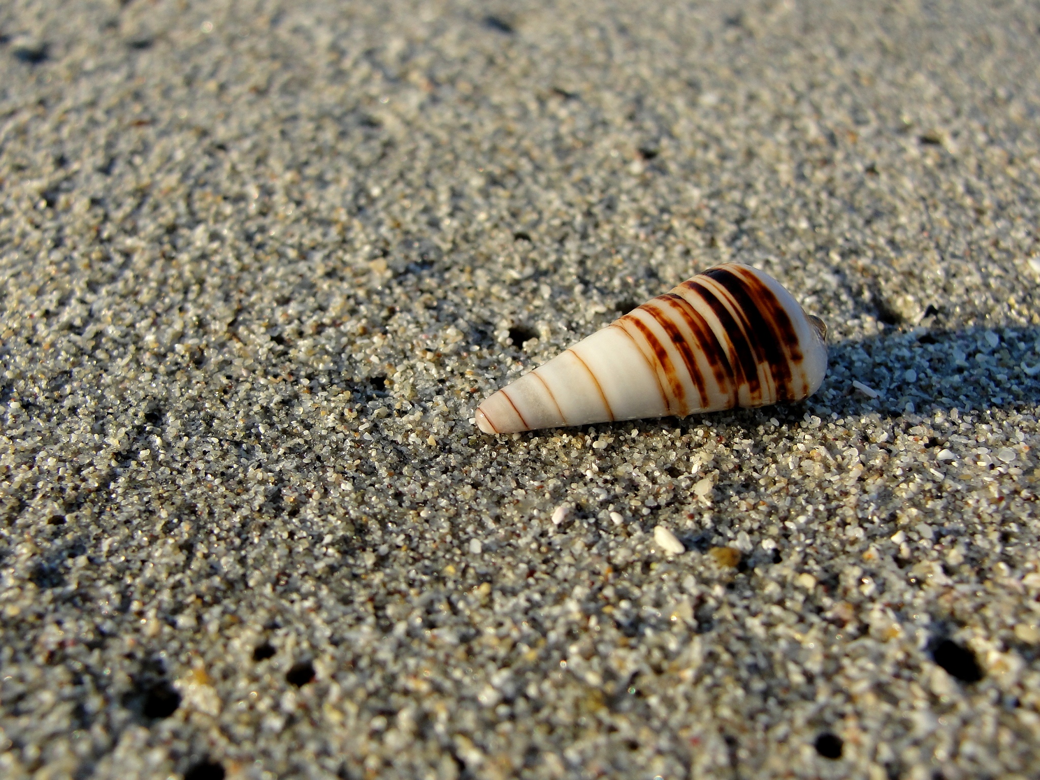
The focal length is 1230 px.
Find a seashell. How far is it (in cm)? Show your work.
Location: (676, 360)
Edges: (477, 410), (822, 322)
Apparent size = sqrt((822 - 477)**2 + (410 - 322)**2) = 356 px
Real size ~ 2.4 cm
Distance = focal length * real size / apparent size = 1230 * 2.4 / 356 = 8.3 cm
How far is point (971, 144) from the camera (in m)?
0.11
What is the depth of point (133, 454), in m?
0.08
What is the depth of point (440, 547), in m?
0.08
